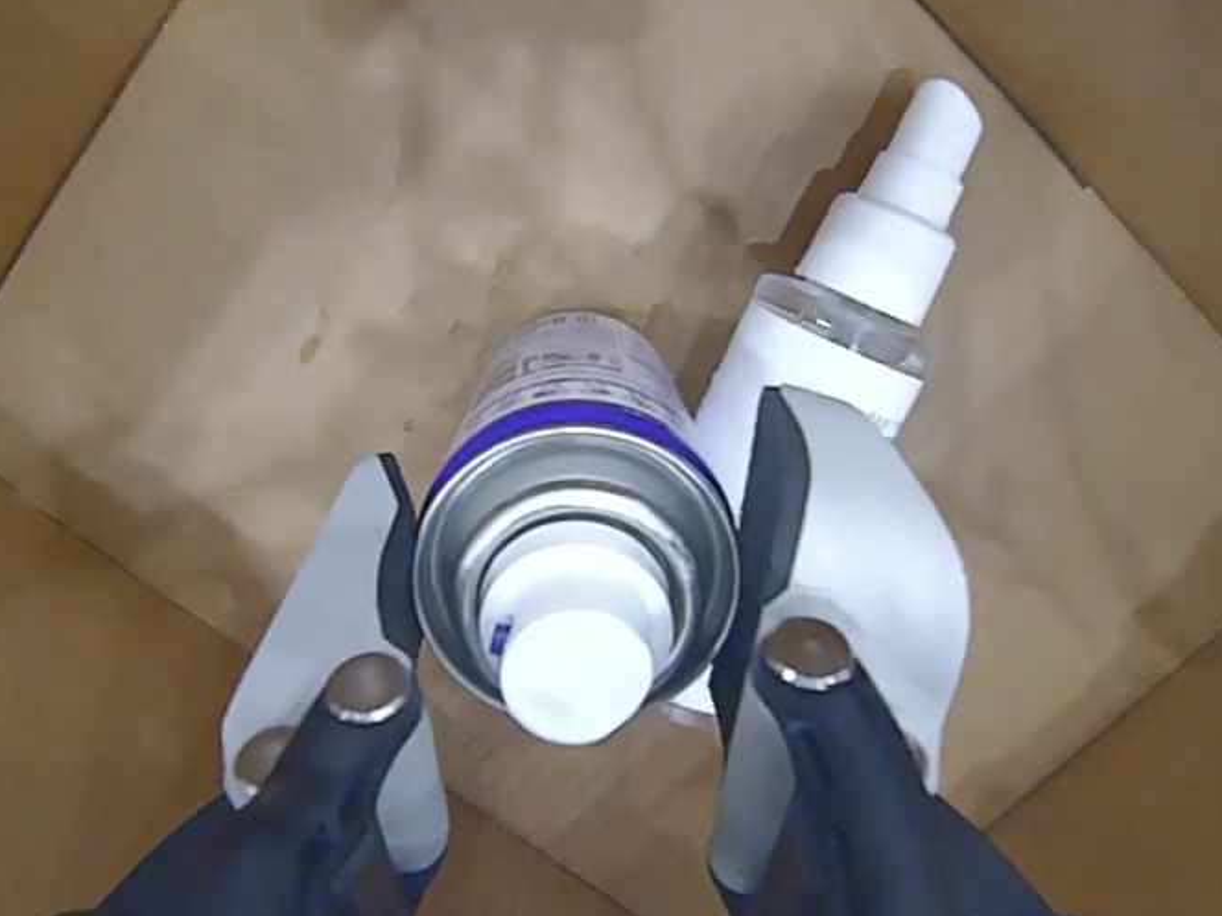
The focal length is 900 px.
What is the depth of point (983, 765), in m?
0.25
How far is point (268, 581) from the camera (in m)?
0.23
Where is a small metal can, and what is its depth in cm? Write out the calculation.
Location: (577, 540)
Endpoints: (417, 594), (706, 468)
Apparent span = sqrt((706 - 417)**2 + (594 - 468)**2) = 315 px
True span ~ 3.7 cm
Depth = focal length * true span / apparent span = 900 * 3.7 / 315 = 10.6 cm
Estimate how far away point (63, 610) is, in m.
0.21
